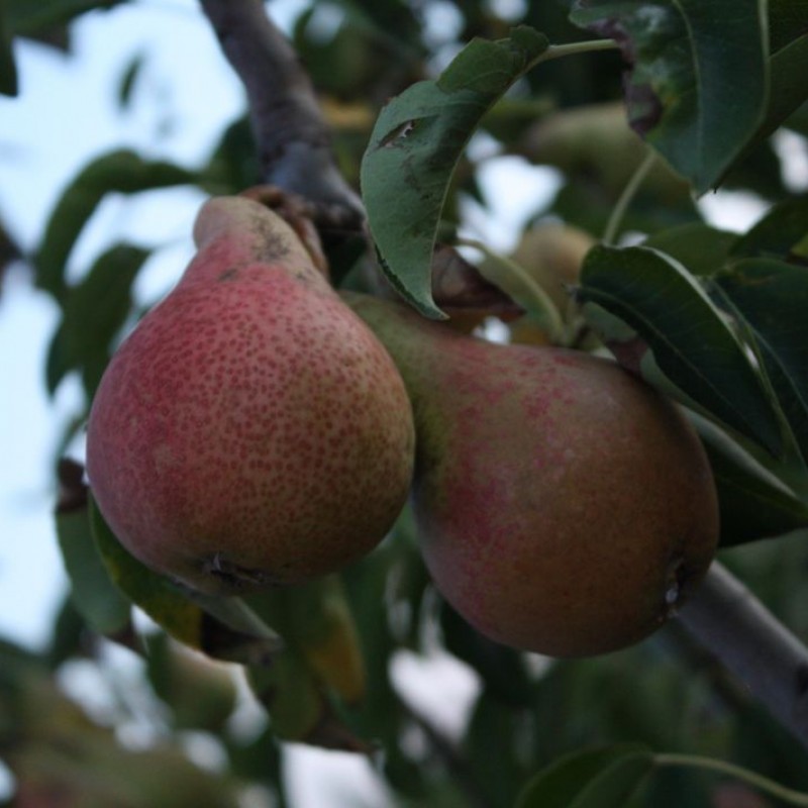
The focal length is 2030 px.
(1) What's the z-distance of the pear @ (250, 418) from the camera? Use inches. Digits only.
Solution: 15.5
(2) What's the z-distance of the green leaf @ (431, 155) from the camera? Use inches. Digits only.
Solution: 15.5
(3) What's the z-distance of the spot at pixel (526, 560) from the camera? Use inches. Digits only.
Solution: 16.4
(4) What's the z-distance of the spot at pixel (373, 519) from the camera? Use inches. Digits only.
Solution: 16.1
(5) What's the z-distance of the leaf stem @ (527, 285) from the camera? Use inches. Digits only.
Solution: 19.3
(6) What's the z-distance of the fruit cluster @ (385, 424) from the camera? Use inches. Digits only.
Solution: 16.2
